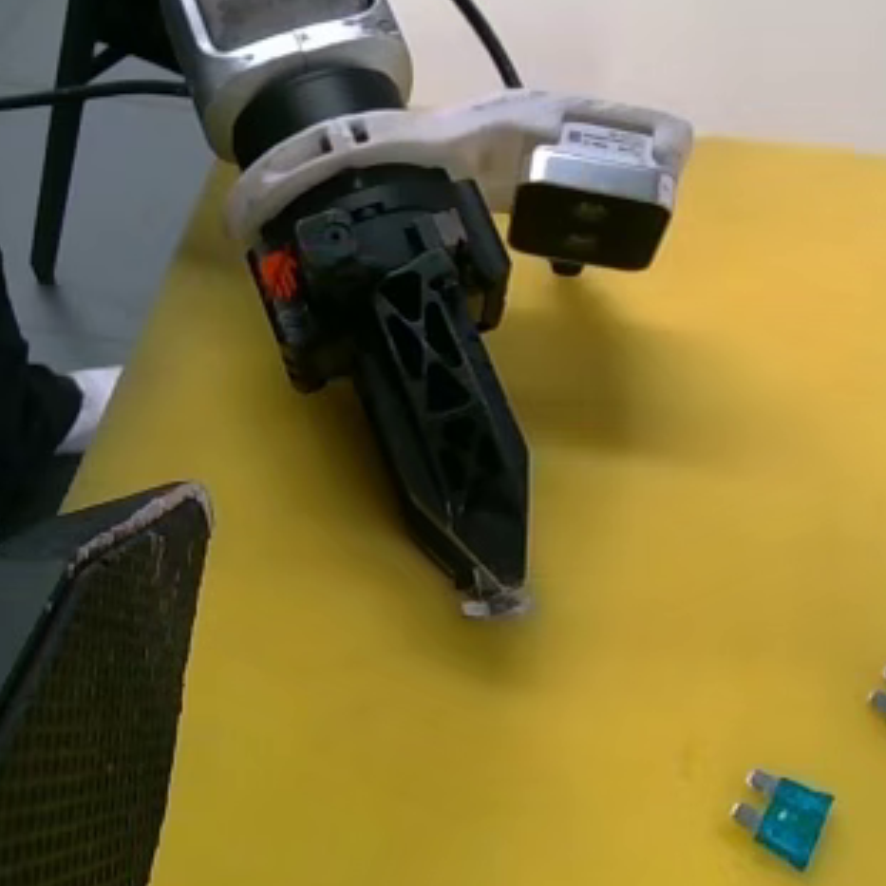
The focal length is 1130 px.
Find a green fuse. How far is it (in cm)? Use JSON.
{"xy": [790, 819], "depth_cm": 24.5}
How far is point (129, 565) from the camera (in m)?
0.083
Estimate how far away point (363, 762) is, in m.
0.248
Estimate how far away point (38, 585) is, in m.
0.073
